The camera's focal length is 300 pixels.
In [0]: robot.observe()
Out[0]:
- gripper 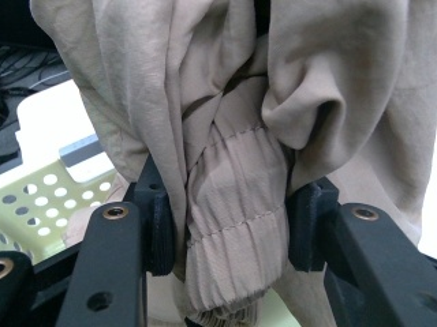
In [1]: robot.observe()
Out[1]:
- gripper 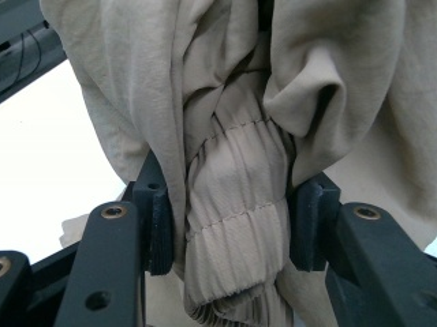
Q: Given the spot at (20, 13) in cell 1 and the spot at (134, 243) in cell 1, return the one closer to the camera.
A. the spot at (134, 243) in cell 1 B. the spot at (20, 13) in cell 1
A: A
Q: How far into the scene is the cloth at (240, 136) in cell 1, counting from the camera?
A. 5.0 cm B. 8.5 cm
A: B
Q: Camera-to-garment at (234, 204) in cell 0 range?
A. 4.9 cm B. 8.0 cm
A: B
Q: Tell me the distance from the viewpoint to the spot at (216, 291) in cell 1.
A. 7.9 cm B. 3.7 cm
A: A
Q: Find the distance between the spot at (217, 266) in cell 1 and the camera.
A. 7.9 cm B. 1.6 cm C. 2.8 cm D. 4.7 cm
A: A
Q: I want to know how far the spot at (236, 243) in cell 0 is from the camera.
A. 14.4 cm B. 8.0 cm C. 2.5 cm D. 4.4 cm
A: B
